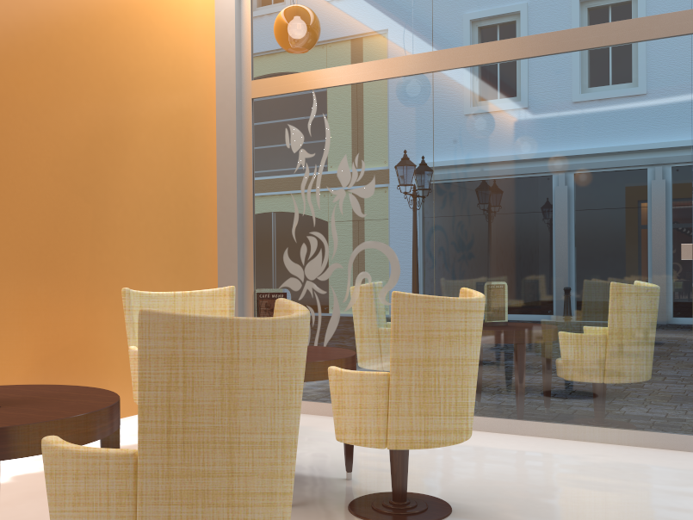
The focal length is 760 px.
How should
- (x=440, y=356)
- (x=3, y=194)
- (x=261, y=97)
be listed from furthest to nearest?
(x=261, y=97)
(x=3, y=194)
(x=440, y=356)

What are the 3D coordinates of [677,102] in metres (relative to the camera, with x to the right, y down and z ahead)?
(1.99, -0.95, 4.70)

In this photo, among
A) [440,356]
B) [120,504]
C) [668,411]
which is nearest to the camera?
[120,504]

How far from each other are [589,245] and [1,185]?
361 cm

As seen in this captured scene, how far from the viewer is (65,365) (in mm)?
4779

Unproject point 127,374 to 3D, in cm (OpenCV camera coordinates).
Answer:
(-153, 80, 526)

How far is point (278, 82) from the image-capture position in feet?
19.8

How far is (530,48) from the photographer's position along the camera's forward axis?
510 cm

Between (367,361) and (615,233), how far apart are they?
6.41 ft

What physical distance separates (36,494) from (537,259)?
3.32 m

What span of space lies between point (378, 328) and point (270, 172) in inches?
60.1

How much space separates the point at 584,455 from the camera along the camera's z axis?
14.9 feet

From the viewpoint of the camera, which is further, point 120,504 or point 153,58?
point 153,58

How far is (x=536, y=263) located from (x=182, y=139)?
279cm

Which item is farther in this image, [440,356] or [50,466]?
[440,356]

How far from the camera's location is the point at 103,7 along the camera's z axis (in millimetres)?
5138

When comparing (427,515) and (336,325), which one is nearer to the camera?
(427,515)

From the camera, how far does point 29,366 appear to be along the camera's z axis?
4.54 meters

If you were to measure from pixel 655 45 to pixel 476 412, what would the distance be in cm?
260

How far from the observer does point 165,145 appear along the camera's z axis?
5663 millimetres

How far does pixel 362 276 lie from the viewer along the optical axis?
567 cm

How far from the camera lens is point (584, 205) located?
16.2 ft

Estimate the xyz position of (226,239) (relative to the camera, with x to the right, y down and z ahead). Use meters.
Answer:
(-0.97, -0.16, 6.15)
